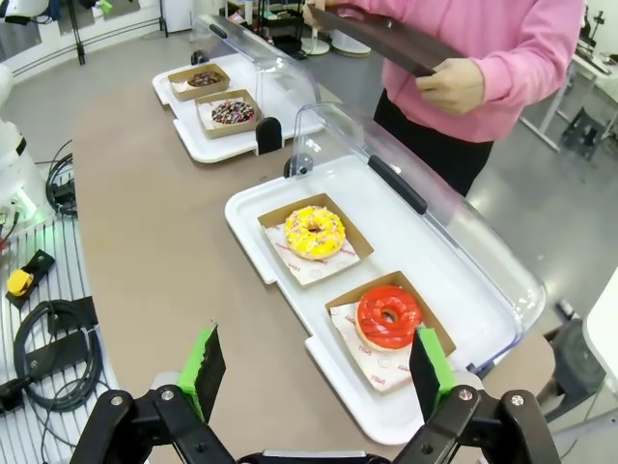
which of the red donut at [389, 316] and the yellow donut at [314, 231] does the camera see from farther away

yellow donut

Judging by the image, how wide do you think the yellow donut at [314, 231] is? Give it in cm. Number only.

9

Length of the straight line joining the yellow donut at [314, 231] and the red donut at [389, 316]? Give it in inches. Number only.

7

